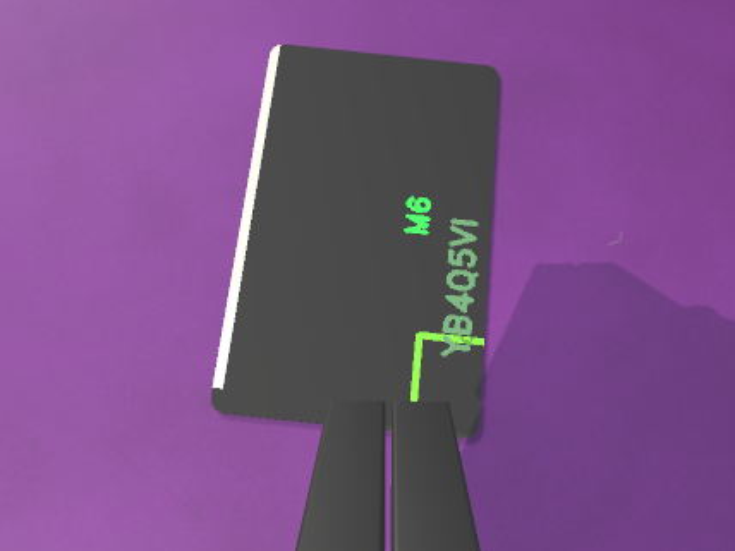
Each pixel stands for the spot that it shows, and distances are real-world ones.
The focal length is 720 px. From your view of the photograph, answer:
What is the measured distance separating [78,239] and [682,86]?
14.2 cm

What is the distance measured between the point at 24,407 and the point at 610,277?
0.123 meters

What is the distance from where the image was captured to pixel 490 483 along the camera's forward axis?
142mm

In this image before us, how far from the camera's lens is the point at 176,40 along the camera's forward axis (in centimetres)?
17.0

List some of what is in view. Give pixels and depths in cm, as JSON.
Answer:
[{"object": "card", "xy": [363, 239], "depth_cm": 15.5}]

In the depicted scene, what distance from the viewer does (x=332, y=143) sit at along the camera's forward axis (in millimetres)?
162

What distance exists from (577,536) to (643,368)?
36 millimetres

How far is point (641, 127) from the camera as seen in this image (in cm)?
16.5

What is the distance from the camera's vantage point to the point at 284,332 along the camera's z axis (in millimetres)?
149

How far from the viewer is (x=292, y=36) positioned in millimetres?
171

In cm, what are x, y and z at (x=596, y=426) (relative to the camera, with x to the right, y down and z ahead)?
(4.6, 3.1, 14.5)

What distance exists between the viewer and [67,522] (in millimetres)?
139

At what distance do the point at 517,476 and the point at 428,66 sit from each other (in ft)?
0.307

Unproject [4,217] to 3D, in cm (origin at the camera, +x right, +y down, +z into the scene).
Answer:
(-7.8, -1.3, 15.7)

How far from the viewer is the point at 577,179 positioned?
0.527 ft
